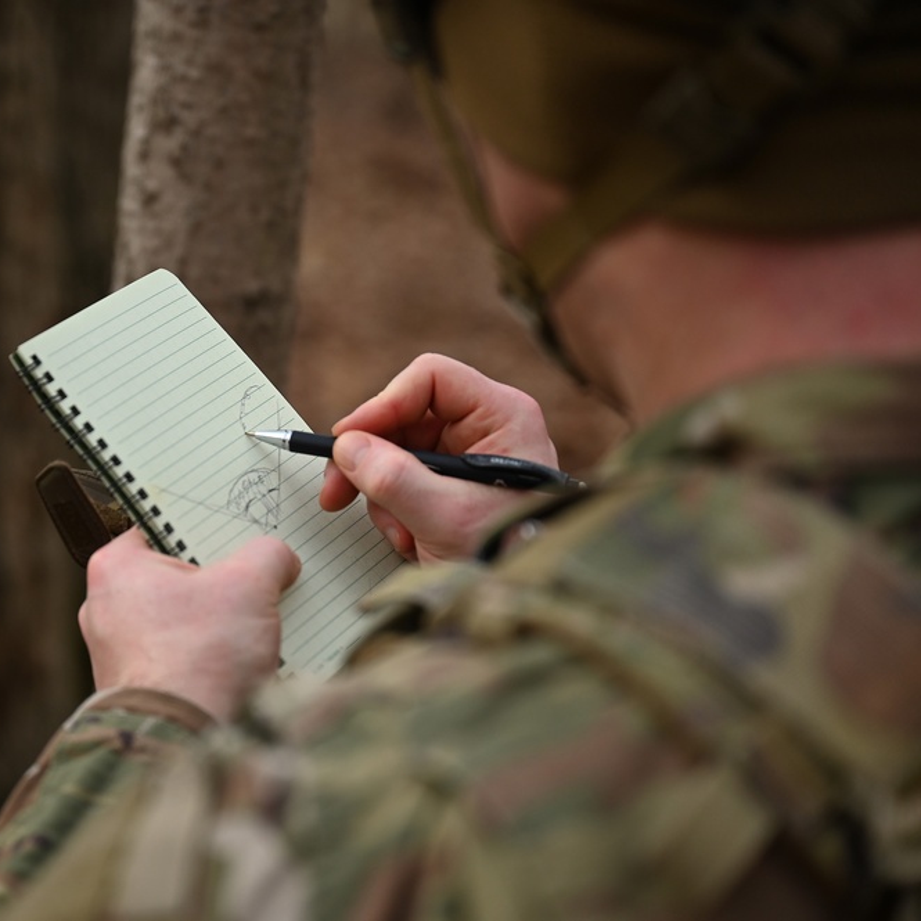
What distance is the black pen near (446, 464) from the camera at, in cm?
About 82.6 cm
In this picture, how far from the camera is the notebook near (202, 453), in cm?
About 82.1 cm
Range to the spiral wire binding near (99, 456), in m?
About 0.801 m
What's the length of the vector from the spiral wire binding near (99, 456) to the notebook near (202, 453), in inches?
About 1.7 in
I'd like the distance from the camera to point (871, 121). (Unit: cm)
About 59.2 cm
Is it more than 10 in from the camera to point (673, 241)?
Yes
